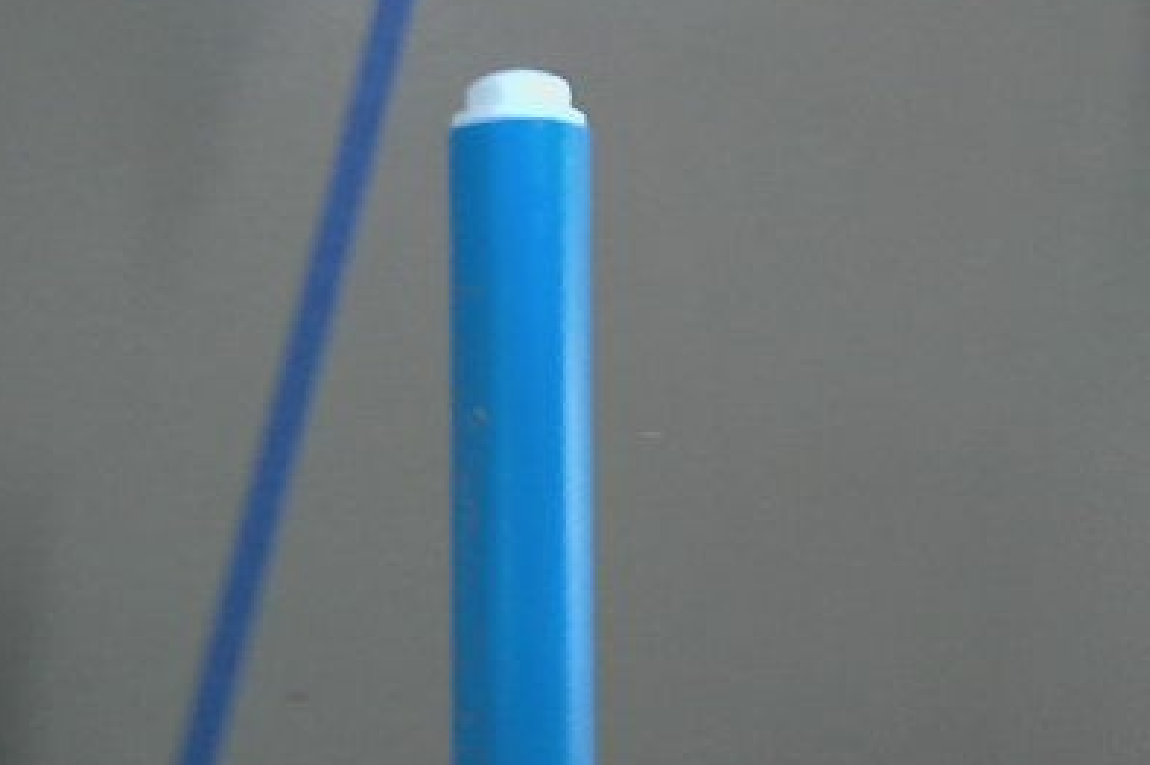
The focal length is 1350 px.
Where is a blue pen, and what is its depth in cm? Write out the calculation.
Location: (515, 144)
Edges: (452, 506), (586, 504)
Size in pixels = sqrt((586 - 452)^2 + (506 - 504)^2) = 134 px
True size: about 1.3 cm
Distance from the camera = focal length * true size / size in pixels = 1350 * 1.3 / 134 = 13.1 cm
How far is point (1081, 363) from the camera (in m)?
0.403
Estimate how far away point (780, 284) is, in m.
0.380
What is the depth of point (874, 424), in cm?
38.5
